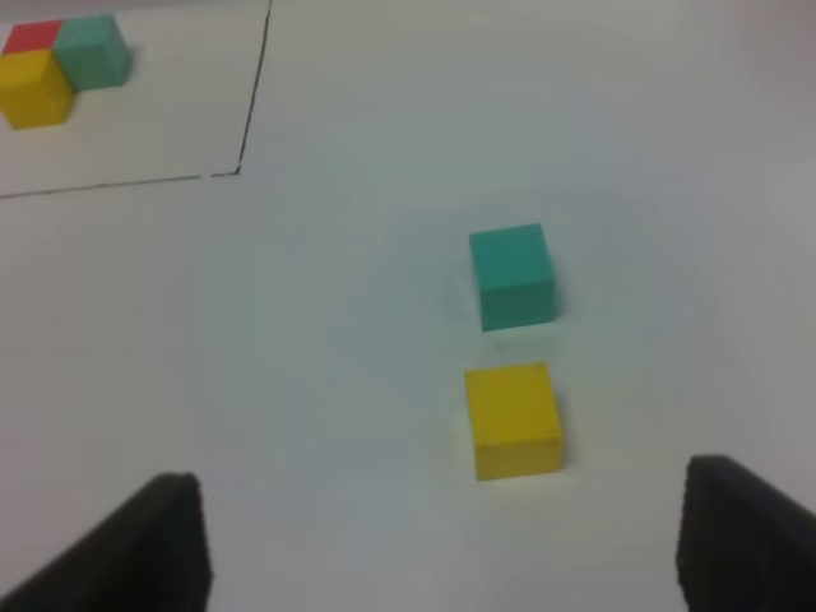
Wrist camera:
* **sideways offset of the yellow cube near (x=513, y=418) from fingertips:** right by 0.048m
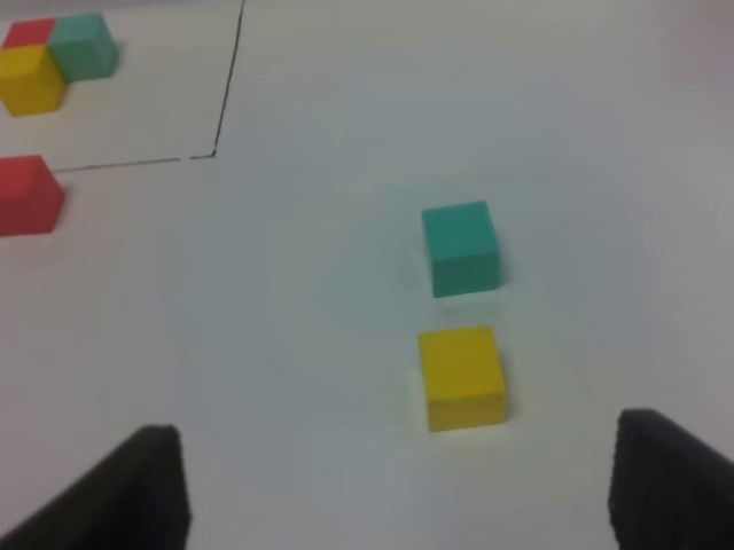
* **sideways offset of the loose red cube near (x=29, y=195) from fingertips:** left by 0.205m
